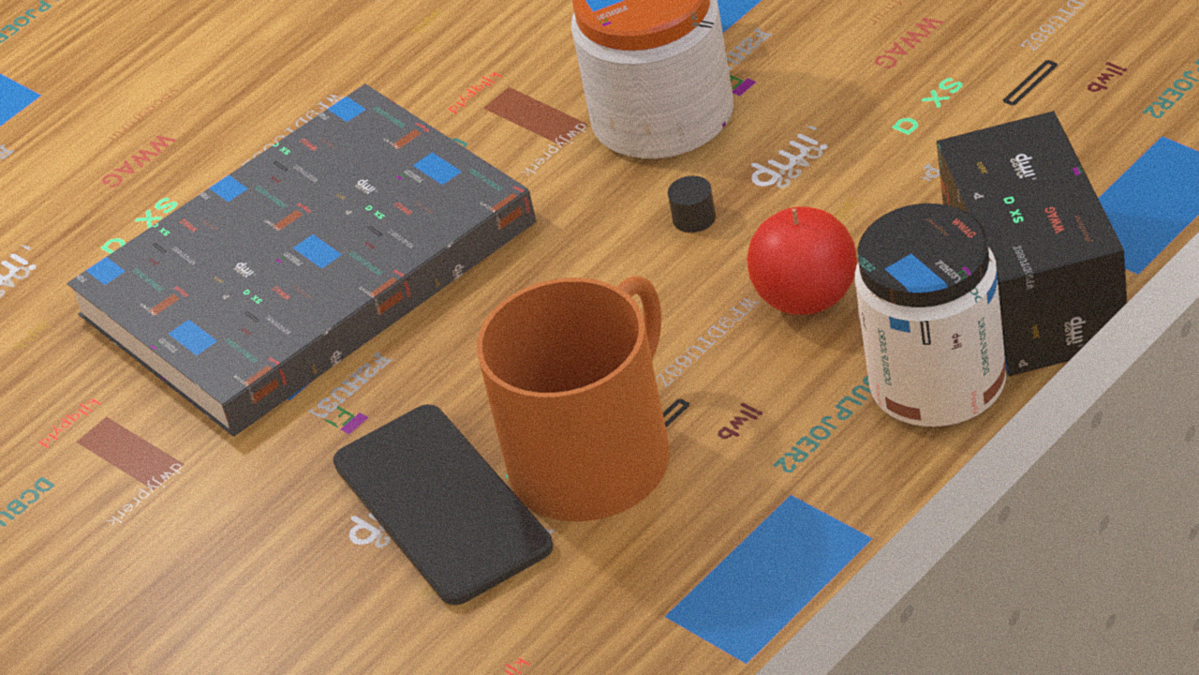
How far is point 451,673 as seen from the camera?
5.544 feet

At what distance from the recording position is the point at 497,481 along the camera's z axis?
5.820 feet

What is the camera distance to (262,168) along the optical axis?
77.59 inches

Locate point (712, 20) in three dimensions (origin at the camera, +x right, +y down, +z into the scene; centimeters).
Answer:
(6.7, -18.9, 191.8)

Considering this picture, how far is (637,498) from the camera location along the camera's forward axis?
1755 mm

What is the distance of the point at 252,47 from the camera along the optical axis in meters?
2.103

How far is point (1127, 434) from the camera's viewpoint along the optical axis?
3.933 feet

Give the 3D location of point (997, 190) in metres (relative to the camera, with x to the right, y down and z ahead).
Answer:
(0.220, -0.081, 1.784)

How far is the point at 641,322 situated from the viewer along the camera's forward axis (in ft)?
5.637

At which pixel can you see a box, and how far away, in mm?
(1038, 236), 1752 mm

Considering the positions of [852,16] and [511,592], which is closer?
[511,592]

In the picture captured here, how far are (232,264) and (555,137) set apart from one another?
0.221 meters

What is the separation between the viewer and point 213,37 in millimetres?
2118

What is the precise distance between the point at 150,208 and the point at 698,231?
13.80 inches

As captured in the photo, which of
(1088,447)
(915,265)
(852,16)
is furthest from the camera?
(852,16)

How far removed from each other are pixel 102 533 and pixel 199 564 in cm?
6.7

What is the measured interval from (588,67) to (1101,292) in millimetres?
356

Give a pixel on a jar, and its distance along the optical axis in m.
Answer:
(930, 315), 1.701 m

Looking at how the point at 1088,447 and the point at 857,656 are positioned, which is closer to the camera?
the point at 857,656
